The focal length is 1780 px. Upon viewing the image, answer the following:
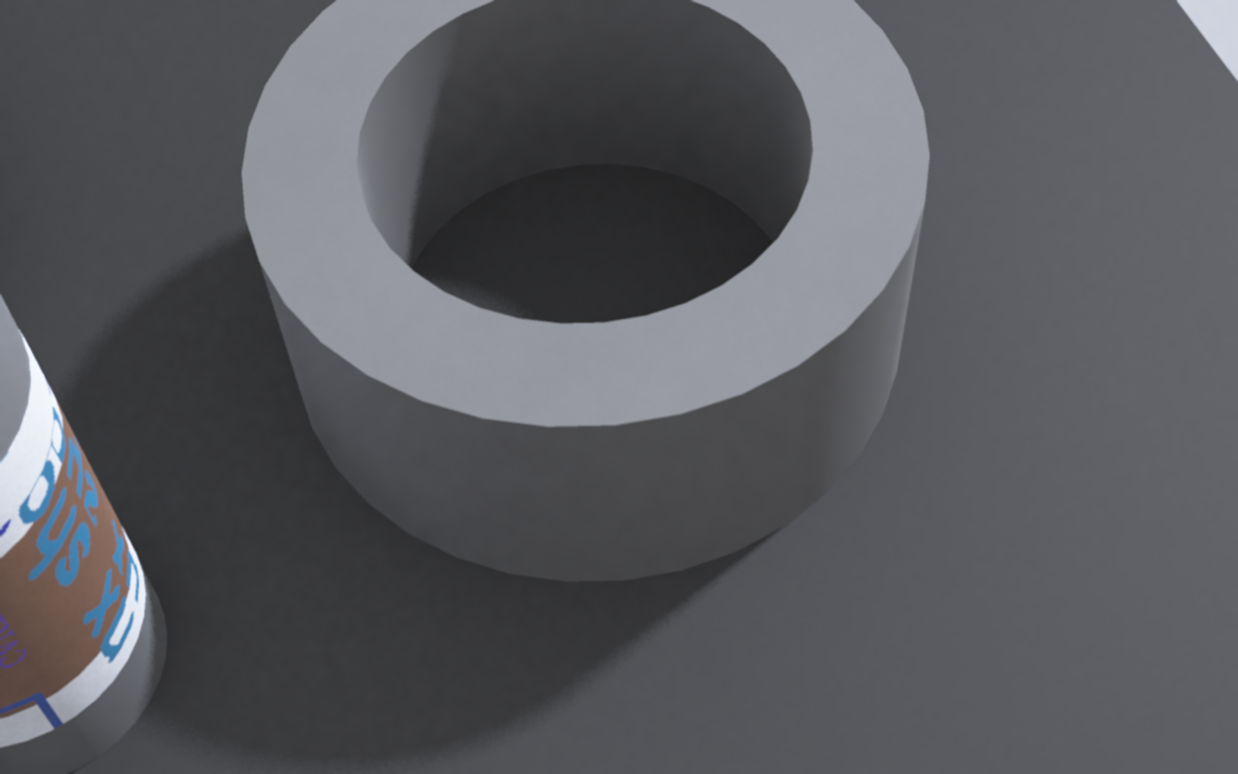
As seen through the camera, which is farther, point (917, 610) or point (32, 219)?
point (32, 219)

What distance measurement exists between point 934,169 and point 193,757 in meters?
0.180

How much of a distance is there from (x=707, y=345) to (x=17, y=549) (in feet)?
0.341

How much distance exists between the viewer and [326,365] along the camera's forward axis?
0.921ft

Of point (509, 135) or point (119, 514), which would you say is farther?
point (509, 135)

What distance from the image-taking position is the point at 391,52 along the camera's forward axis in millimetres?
310

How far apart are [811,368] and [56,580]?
116 millimetres

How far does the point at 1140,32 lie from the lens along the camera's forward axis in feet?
1.227

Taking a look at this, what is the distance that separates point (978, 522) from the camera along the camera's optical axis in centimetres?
30.8

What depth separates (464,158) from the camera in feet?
1.123

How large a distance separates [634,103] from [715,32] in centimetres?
3.0

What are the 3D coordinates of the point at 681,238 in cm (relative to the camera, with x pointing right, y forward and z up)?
(1.2, 34.6, 2.9)

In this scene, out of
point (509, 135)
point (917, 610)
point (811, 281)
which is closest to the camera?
point (811, 281)

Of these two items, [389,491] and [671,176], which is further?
[671,176]

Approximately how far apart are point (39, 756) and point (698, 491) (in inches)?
4.40

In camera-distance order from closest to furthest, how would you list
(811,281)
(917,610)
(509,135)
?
(811,281)
(917,610)
(509,135)

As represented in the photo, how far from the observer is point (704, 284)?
34.0 cm

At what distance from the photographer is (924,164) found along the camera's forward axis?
0.956 feet

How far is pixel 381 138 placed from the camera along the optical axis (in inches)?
12.31

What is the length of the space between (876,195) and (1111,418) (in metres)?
0.067

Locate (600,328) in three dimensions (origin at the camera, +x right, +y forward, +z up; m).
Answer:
(-0.003, 0.275, 0.009)

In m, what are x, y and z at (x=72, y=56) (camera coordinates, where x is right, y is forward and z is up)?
(-0.117, 0.380, 0.071)

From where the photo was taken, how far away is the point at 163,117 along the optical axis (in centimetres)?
36.9
